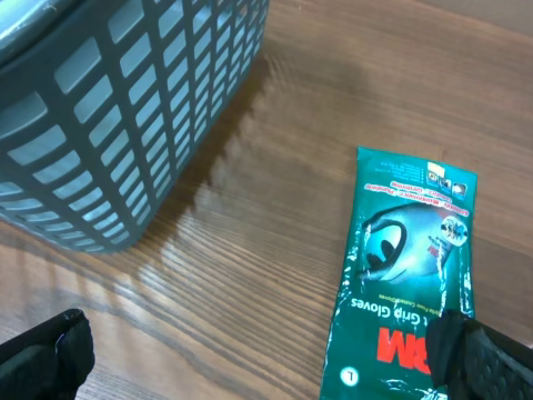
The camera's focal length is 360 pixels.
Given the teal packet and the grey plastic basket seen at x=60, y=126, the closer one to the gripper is the grey plastic basket.
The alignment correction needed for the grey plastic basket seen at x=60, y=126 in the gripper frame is 9.5 cm left and 3.0 cm up.
